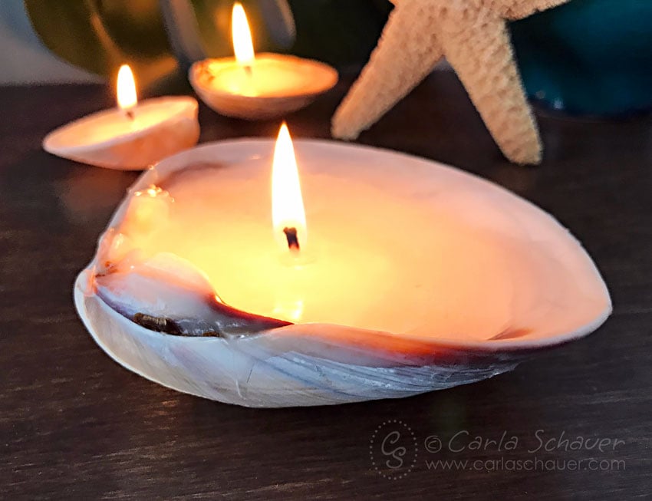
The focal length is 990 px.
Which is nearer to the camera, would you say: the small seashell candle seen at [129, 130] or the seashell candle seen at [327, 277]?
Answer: The seashell candle.
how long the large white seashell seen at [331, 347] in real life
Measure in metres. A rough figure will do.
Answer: 0.08m.
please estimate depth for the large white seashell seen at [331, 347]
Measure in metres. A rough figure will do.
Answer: 0.15m.
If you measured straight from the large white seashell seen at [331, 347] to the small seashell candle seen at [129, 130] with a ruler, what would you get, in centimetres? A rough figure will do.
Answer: 14cm.
